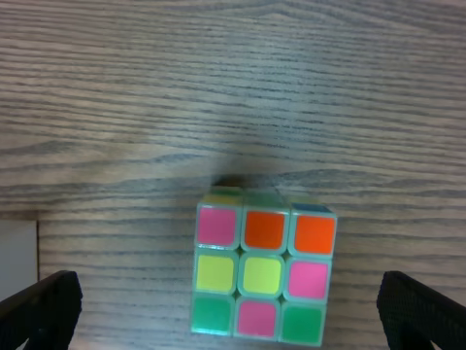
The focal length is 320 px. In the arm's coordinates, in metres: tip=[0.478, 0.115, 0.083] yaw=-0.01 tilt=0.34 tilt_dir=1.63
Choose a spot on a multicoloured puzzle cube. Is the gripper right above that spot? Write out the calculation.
Multicoloured puzzle cube: pixel (264, 233)
Spot straight below the gripper: (226, 254)
Gap right in the picture ≈ 0.015 m
Gap up in the picture ≈ 0.009 m
Picture right, in the arm's axes = (cos(yaw), sin(yaw)) = (cos(-0.01), sin(-0.01)) = (1.000, -0.010)
Picture up, in the arm's axes = (-sin(yaw), cos(yaw)) = (0.010, 1.000)
Move = gap right × picture right + gap up × picture up = 0.015 × (1.000, -0.010) + 0.009 × (0.010, 1.000) = (0.015, 0.009) m
New position = tip + move = (0.478, 0.115) + (0.015, 0.009) = (0.493, 0.124) m
Distance to move = √(0.015² + 0.009²) = 0.017 m
Lined up (within 0.02 m)? 0.017 < 0.02, so yes
